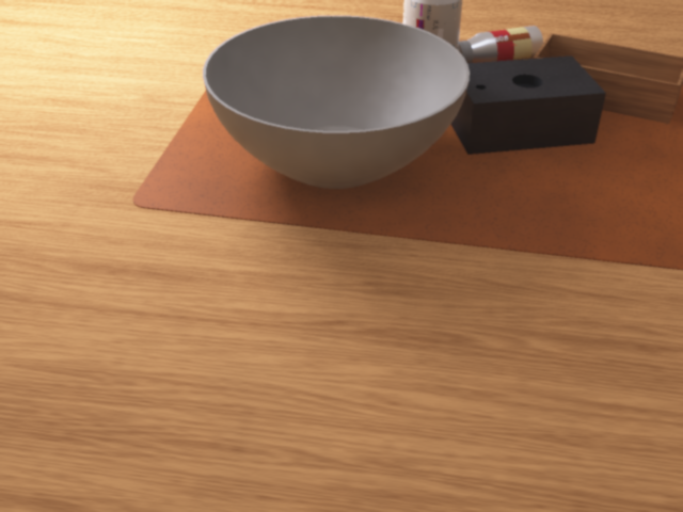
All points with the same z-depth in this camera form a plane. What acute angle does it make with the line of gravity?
About 38 degrees
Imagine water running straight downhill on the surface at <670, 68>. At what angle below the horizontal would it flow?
About 90 degrees
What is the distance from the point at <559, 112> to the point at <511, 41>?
About 6.9 inches
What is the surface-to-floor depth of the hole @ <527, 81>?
About 0.4 inches
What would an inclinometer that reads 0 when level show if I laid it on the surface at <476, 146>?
About 90 degrees
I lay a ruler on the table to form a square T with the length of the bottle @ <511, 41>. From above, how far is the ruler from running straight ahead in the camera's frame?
About 18 degrees
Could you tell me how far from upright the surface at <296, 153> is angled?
About 20 degrees
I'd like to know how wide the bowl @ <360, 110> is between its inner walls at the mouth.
About 9.3 inches
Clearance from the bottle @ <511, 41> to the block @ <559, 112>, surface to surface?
About 3.1 inches
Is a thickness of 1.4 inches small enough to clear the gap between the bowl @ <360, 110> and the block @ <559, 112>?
No
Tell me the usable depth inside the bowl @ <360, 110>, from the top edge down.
About 3.6 inches
